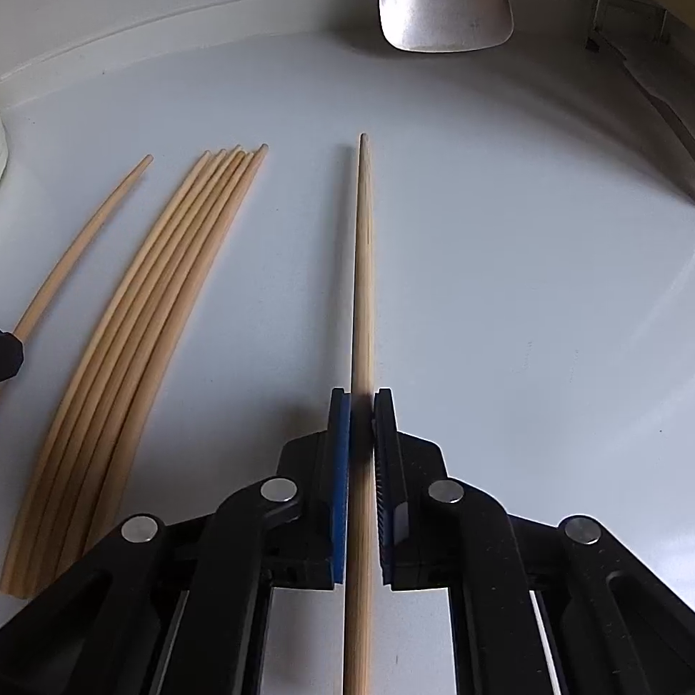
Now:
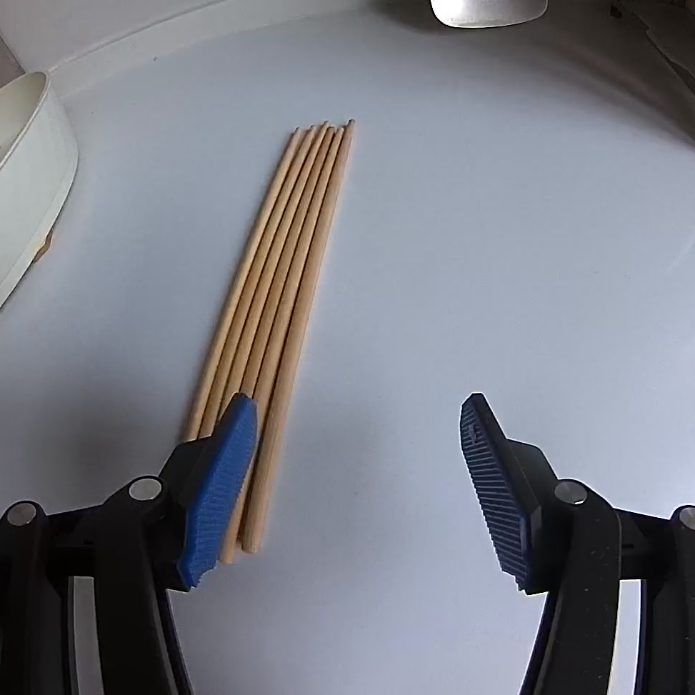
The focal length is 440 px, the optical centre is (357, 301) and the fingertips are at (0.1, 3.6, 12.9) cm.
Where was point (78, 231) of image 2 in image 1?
out of view
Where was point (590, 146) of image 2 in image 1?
[548, 186]
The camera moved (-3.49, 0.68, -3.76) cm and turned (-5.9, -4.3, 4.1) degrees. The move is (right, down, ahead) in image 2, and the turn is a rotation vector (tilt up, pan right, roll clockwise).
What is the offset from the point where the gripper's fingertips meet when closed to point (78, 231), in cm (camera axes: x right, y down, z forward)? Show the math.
Match in image 1: out of view, so can't triangulate
Depth by eye ≈ 26.6 cm
Right of the camera ≈ -19.9 cm
Down from the camera ≈ -5.0 cm
From the fingertips = (right, down, depth) − fingertips = (-19.9, -5.0, 26.6) − (0.1, 3.6, 12.9) = (-20.0, -8.6, 13.7) cm
Between the fingers? no
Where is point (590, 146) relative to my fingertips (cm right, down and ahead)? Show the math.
Match in image 1: (548, 186)
Lens distortion: too large to triangulate
Depth by eye ≈ 22.0 cm
Right of the camera ≈ 13.7 cm
Down from the camera ≈ -9.1 cm
From the fingertips = (right, down, depth) − fingertips = (13.7, -9.1, 22.0) − (0.1, 3.6, 12.9) = (13.6, -12.7, 9.1) cm
Between the fingers? no
